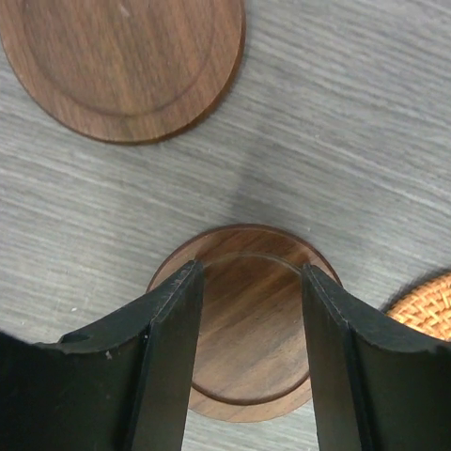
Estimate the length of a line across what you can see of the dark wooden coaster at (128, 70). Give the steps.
True size ≈ 8.1 cm
Opposite edges: (15, 71), (236, 71)
Apparent size = 236 - 15 = 221 px
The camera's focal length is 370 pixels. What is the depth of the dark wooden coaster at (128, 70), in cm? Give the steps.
Depth = focal length × true size / apparent size = 370 × 8.1 / 221 = 13.6 cm
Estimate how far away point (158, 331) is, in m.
0.08
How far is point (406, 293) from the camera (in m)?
0.17
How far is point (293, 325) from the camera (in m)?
0.16
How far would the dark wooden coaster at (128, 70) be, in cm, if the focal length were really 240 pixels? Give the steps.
Depth = focal length × true size / apparent size = 240 × 8.1 / 221 = 8.8 cm
